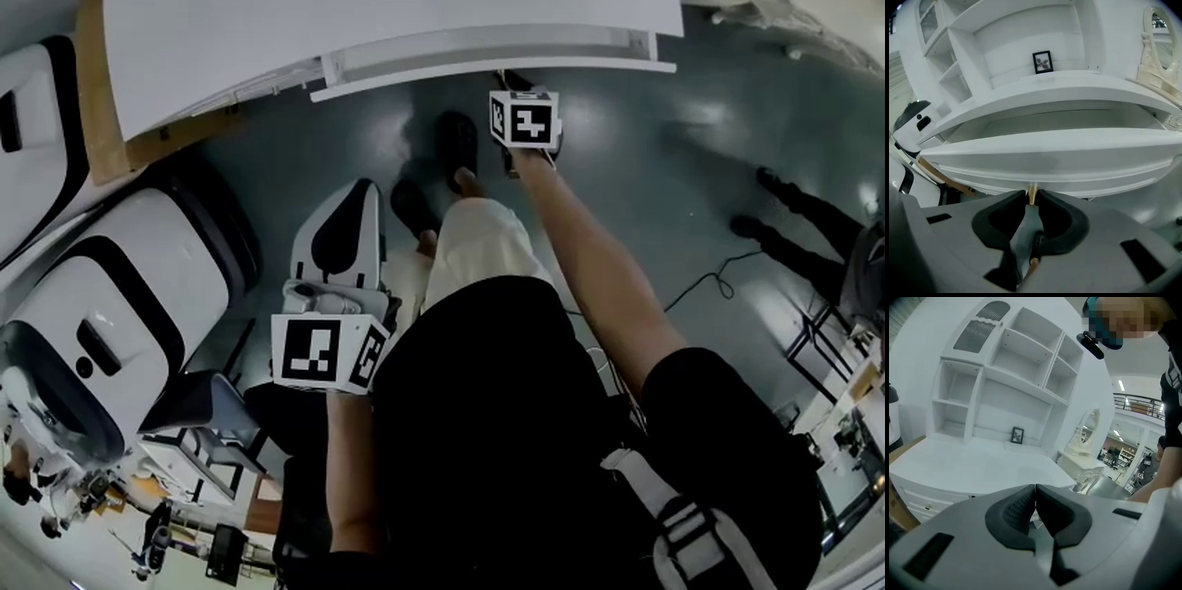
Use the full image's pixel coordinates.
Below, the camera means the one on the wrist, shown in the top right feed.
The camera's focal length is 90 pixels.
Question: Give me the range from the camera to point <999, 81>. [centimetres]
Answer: 56.0

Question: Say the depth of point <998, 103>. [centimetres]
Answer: 9.8

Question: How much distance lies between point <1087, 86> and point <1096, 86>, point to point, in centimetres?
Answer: 1.0

